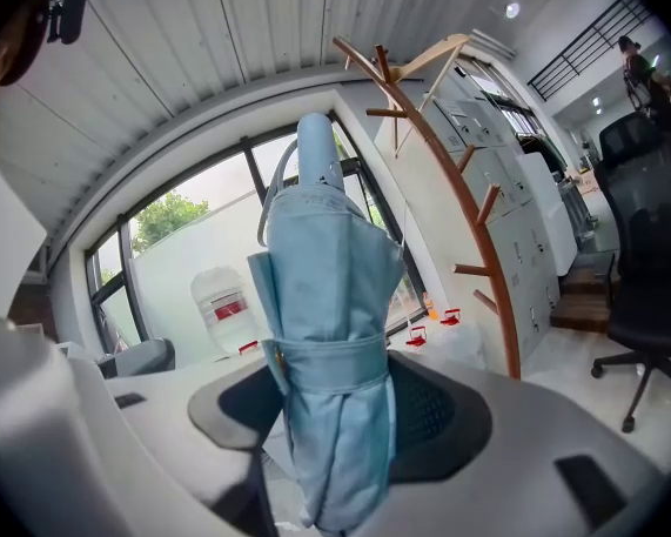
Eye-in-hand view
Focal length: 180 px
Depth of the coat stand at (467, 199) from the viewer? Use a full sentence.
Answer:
The estimated depth of the coat stand at (467, 199) from the camera is 0.29 meters.
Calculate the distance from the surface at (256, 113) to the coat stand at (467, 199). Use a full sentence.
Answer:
The distance from the surface at (256, 113) to the coat stand at (467, 199) is 1.79 meters.
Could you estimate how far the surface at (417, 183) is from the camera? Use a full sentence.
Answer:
The distance from the camera to the surface at (417, 183) is 0.99 meters.
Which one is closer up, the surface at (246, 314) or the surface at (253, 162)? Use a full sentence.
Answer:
Between the surface at (246, 314) and the surface at (253, 162), the one closer to the camera is the surface at (246, 314).
